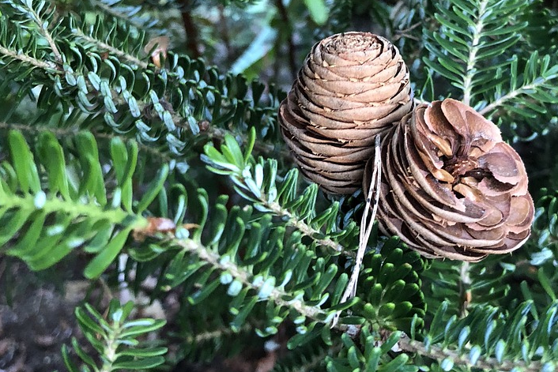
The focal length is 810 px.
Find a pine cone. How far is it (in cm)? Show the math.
Location: (451, 186)
Edges: (397, 126), (512, 249)
Apparent span = √((512 − 397)² + (249 − 126)²) = 168 px
Physical span ≈ 4.8 cm
Depth = focal length × physical span ÷ apparent span = 810 × 4.8 ÷ 168 = 23.1 cm
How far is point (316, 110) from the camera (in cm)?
24.3
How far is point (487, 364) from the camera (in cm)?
21.1
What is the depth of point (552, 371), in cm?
19.9
